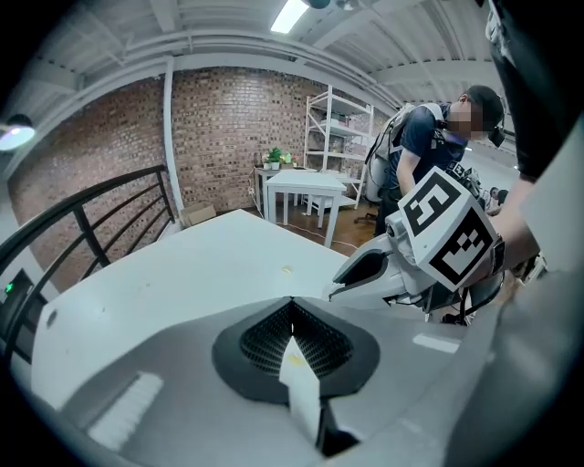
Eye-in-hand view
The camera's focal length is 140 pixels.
A string stretched from pixel [410, 233] to pixel [235, 251] would measure 12.0 inches.
The z-distance from the camera to pixel [410, 233] is 4.1 inches.
Relative to the camera, pixel [364, 152] sits at a depth of 106.3 inches.
The nearer to the camera, of pixel [314, 136] and pixel [292, 276], is pixel [292, 276].
From where the picture was taken, pixel [371, 245] is about 6.8 inches away.
In the comparison between pixel [344, 293] and pixel [235, 251], the closer to the camera is pixel [344, 293].
